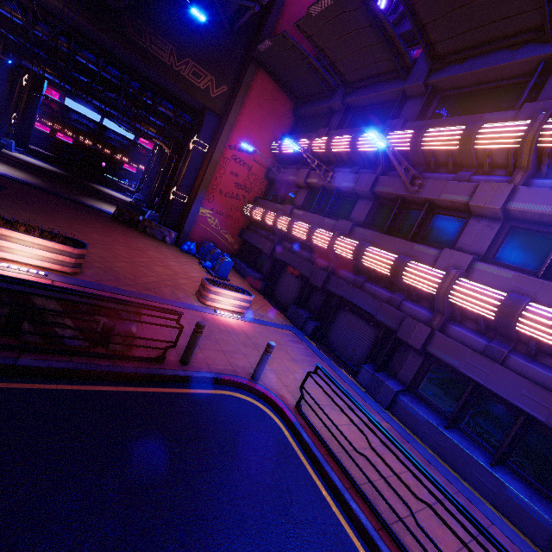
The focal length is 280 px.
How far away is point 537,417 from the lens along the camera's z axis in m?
6.31

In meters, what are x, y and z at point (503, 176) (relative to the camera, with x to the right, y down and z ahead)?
(7.04, -3.09, 8.55)

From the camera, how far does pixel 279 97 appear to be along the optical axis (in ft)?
60.8

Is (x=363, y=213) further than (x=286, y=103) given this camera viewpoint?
No

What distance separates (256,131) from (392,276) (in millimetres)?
14301

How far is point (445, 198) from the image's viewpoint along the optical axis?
9.34 meters

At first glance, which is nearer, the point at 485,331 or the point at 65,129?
the point at 485,331

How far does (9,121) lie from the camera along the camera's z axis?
2747 centimetres

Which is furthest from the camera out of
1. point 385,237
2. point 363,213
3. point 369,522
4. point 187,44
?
point 187,44

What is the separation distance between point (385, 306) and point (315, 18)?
12.5 metres

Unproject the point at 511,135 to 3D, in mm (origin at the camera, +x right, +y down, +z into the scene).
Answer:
(6694, -3977, 7832)

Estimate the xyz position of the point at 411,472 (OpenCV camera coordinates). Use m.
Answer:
(2.21, 3.19, 4.48)

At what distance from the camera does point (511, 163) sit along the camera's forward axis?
8.16 meters

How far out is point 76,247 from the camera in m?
7.89

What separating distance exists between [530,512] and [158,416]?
816 cm

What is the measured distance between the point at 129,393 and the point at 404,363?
823cm

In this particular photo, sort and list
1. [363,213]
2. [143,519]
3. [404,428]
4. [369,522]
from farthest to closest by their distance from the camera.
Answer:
[363,213]
[404,428]
[369,522]
[143,519]

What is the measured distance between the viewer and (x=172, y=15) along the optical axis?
16.0m

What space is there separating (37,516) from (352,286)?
34.0ft

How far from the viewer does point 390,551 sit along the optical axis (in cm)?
421

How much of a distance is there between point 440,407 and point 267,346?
587 centimetres

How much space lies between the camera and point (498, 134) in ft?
26.6
